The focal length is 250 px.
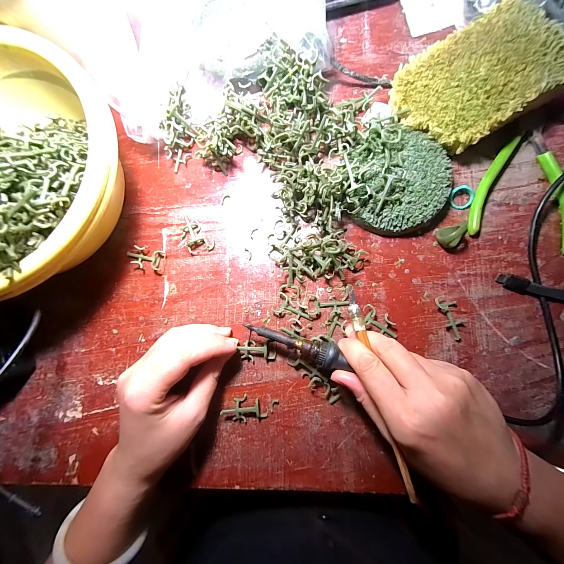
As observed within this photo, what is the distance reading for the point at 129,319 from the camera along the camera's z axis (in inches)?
10.44

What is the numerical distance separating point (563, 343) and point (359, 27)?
387mm

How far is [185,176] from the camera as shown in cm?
27.8

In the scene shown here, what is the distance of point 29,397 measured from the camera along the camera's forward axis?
10.30 inches

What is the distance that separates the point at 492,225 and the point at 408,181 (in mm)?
100

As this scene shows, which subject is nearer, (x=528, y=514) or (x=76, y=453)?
(x=528, y=514)

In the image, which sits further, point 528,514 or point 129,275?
point 129,275

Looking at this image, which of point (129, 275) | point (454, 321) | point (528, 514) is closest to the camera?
point (528, 514)

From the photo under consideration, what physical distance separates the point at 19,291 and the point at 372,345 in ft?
0.923

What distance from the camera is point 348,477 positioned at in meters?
0.236

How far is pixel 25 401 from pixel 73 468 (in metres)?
0.086

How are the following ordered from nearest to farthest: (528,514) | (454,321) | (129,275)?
1. (528,514)
2. (454,321)
3. (129,275)

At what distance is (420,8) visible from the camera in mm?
278

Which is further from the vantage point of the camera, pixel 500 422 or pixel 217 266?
pixel 217 266

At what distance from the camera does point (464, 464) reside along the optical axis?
6.24 inches

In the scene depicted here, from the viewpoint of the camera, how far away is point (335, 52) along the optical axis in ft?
0.922

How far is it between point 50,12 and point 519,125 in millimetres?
430

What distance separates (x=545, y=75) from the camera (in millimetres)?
214

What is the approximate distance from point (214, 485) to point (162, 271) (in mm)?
217

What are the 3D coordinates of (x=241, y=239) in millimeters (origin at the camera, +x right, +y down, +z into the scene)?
(-43, -45, 267)

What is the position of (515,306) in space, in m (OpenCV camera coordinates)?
(0.224, 0.024, 0.241)

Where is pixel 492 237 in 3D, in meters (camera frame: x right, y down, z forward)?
(0.208, -0.044, 0.249)

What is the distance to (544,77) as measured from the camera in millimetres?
214
